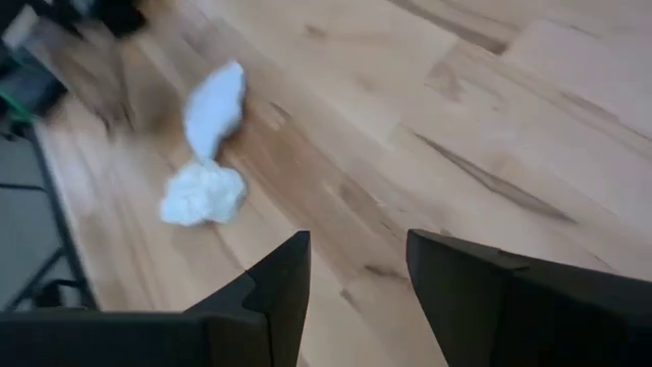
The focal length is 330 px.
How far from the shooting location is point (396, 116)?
225mm

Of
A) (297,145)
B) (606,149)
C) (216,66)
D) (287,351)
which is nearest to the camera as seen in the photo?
(287,351)

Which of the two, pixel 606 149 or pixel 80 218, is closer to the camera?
pixel 606 149

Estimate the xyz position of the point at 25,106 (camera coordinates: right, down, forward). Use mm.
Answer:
(-385, -101, 417)

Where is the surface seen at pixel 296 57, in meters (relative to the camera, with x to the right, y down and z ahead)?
(-0.026, -0.109, 0.279)

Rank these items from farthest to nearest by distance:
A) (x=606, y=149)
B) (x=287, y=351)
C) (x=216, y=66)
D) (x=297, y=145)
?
1. (x=216, y=66)
2. (x=297, y=145)
3. (x=606, y=149)
4. (x=287, y=351)

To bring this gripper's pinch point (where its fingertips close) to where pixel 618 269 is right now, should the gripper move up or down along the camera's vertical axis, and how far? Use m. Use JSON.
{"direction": "down", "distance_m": 0.021}

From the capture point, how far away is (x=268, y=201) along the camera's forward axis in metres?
0.250

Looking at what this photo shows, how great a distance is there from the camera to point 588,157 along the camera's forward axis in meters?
0.172

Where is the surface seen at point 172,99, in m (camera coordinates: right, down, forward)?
(-0.158, -0.088, 0.335)

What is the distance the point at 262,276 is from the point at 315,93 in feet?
0.685

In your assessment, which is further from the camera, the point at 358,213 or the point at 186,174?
the point at 186,174

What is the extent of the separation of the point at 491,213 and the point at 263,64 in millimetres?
223

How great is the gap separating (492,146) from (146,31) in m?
0.409

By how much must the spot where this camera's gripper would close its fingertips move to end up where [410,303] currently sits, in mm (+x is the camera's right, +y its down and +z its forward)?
(37, 49, 80)

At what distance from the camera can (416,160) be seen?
0.693ft

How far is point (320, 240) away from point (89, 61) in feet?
0.817

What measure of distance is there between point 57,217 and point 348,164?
13.65 inches

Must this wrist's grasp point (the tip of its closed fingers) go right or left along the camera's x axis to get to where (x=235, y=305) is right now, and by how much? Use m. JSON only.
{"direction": "left", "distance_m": 0.028}

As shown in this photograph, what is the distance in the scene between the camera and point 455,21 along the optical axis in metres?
0.226

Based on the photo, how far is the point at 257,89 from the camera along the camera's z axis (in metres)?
0.289

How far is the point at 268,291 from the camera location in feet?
0.220

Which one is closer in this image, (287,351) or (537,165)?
(287,351)

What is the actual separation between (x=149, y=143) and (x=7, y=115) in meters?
0.311

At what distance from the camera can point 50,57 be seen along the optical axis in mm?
262

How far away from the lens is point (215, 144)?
0.281 meters

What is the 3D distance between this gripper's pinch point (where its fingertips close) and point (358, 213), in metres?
0.109
